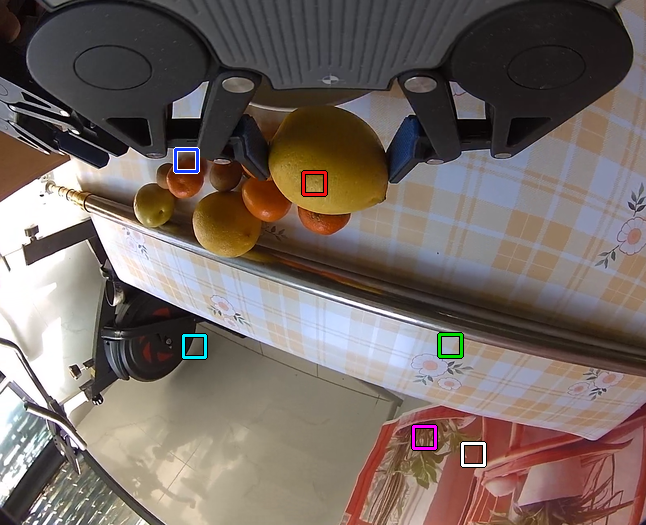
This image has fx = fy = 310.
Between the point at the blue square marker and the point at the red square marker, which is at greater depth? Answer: the point at the blue square marker
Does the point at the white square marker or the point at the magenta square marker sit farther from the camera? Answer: the point at the magenta square marker
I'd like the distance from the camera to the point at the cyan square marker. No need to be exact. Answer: 148 cm
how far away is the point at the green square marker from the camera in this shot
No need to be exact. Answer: 27 cm
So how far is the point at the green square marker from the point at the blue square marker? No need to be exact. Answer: 30 cm
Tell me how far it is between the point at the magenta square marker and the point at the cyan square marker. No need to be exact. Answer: 120 cm
